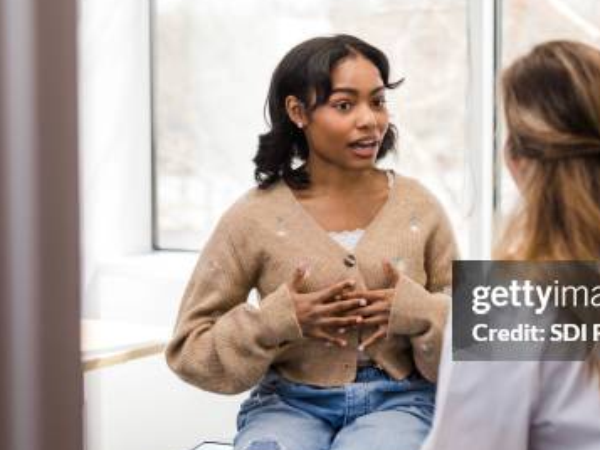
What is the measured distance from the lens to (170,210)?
3.03m

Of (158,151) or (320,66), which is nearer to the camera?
(320,66)

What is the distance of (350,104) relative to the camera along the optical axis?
1546 millimetres

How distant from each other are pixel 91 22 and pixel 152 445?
6.85 ft

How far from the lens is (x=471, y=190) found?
2.48 metres

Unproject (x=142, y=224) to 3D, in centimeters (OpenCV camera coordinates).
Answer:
(-43, 0, 302)

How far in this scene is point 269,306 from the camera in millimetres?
1477

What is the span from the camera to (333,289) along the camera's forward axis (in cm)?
146

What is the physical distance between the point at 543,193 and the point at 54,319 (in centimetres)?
43

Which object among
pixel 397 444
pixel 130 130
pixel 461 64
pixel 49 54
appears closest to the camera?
pixel 49 54

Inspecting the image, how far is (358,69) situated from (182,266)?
1354mm

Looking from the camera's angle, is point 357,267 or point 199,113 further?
point 199,113

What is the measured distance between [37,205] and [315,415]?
99cm

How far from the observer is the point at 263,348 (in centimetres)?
150

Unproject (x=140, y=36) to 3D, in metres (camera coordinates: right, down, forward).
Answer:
(-0.43, -0.51, 2.98)

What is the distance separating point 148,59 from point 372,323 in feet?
5.54

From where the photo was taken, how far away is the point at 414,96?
2.60 meters

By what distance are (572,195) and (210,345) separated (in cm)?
76

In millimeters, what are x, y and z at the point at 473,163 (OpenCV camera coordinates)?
(395, -140, 2475)

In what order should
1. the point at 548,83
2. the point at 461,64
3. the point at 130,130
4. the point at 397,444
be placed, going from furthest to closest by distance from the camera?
1. the point at 130,130
2. the point at 461,64
3. the point at 397,444
4. the point at 548,83

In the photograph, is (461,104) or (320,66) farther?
(461,104)

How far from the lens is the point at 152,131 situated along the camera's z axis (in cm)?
304

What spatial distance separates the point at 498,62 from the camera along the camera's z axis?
247 cm
